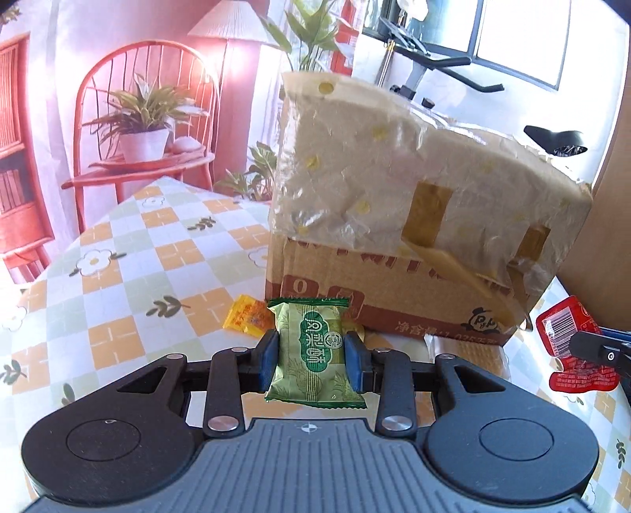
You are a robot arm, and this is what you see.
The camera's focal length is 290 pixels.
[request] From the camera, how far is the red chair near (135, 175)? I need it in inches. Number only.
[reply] 27.0
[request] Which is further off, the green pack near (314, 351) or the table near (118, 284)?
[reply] table
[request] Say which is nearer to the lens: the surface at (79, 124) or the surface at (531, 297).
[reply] surface at (531, 297)
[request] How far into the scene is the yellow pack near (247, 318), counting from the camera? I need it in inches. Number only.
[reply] 11.2
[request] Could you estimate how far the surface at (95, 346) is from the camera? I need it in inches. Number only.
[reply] 8.8
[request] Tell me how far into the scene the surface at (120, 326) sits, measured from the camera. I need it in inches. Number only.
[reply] 9.8
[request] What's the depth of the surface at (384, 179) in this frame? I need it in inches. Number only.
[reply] 8.3
